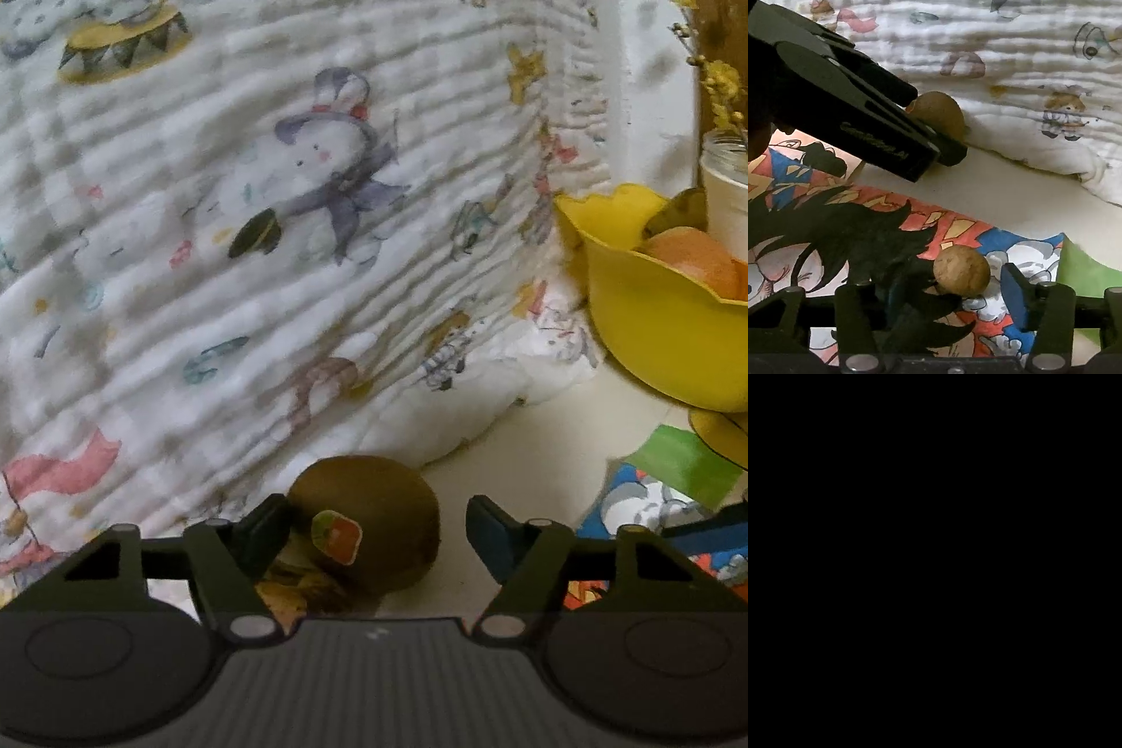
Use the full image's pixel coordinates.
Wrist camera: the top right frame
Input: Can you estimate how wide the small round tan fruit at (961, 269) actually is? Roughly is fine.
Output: 3 cm
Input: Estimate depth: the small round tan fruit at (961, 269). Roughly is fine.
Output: 16 cm
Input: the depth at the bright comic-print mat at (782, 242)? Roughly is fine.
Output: 18 cm
